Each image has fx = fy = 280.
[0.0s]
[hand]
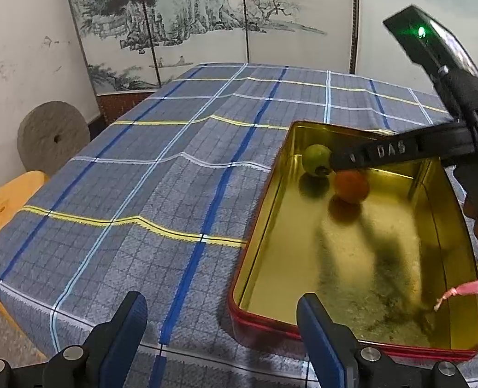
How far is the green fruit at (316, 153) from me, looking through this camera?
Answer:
289 mm.
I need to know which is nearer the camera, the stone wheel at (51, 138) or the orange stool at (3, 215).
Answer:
The orange stool.
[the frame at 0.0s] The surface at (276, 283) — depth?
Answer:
213 mm.
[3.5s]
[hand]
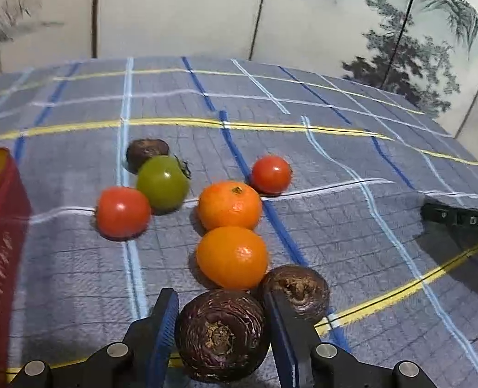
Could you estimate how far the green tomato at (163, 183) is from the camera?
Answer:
175 mm.
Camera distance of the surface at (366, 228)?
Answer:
221 mm.
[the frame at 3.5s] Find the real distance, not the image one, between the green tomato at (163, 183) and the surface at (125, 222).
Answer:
36 mm.
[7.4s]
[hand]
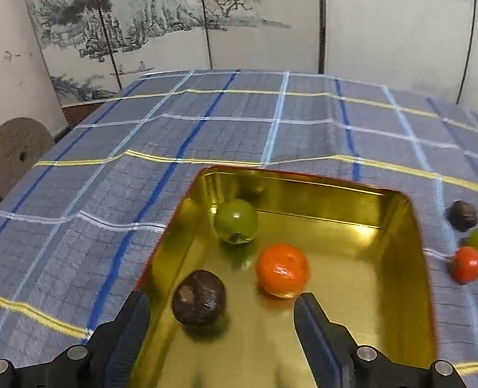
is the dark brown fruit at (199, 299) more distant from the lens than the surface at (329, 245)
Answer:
Nope.
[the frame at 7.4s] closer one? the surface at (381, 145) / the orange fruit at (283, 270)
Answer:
The orange fruit at (283, 270).
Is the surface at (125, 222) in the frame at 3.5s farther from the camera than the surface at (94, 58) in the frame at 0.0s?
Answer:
Nope.
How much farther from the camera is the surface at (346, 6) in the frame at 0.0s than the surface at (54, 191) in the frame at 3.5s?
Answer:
575 mm.
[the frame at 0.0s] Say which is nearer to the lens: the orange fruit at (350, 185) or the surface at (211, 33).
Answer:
The orange fruit at (350, 185).
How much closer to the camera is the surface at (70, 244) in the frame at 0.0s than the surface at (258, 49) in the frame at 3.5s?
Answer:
601 mm.
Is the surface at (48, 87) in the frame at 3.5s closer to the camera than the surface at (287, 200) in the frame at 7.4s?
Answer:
Nope.
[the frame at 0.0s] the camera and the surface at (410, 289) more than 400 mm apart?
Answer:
Nope.
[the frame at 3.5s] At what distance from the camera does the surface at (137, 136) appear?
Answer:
249 mm.
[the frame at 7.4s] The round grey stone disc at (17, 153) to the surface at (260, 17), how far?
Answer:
1326 mm.
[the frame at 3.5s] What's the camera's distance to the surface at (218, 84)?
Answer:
410 mm.
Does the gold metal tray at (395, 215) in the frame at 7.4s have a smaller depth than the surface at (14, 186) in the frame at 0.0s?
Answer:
Yep.
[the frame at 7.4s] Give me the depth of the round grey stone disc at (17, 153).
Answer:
1152 mm.
